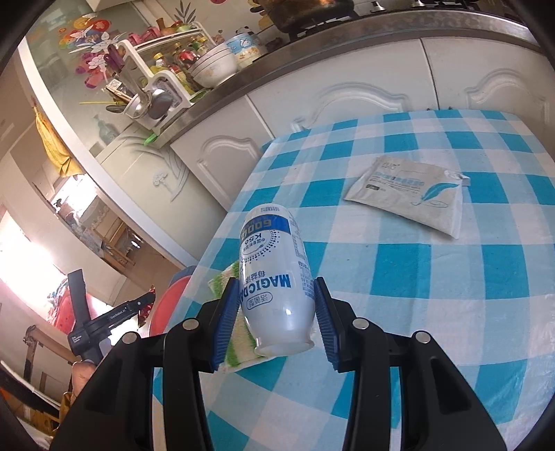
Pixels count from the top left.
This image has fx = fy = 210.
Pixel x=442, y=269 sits 15 centimetres from the camera.
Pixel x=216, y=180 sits 76 centimetres from the camera.
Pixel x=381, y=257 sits 19 centimetres from the camera.
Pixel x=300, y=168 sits 36 centimetres from the camera.
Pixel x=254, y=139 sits 55 centimetres from the camera.
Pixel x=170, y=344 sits 6 centimetres from the camera.
